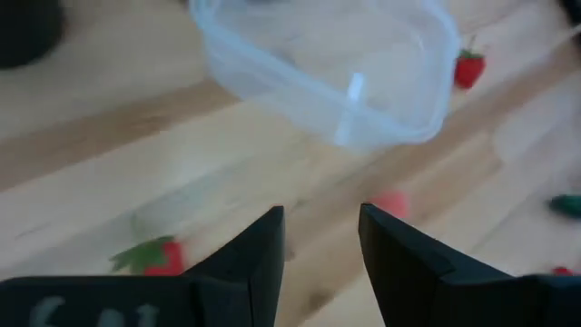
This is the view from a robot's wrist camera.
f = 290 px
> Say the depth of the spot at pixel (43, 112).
About 19.6 centimeters.
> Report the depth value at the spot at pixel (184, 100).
It's about 22.9 centimeters away.
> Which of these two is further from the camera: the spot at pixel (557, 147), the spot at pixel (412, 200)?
The spot at pixel (557, 147), I'd say.
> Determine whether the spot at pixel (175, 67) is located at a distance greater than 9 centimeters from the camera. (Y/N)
Y
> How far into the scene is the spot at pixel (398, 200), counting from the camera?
Roughly 24.6 centimeters from the viewpoint.
